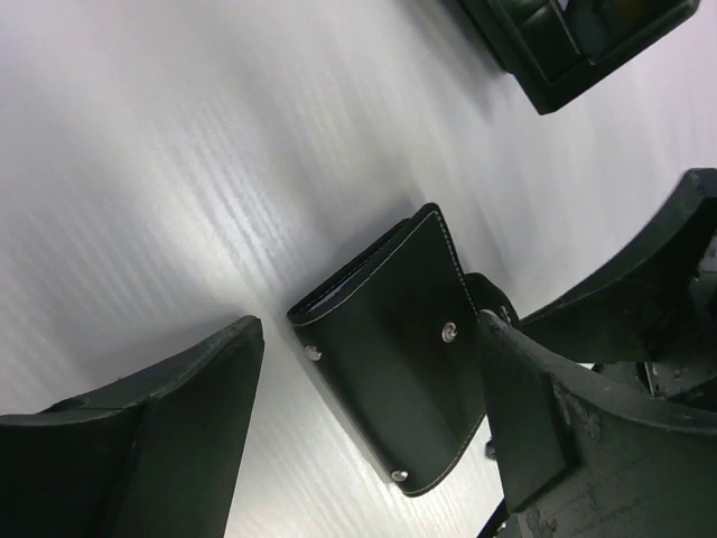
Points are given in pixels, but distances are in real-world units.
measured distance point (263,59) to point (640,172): 0.319 m
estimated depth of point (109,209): 0.123 m
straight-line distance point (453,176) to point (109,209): 0.147 m
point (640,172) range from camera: 0.343 m
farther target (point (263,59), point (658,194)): point (658,194)
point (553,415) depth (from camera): 0.085 m
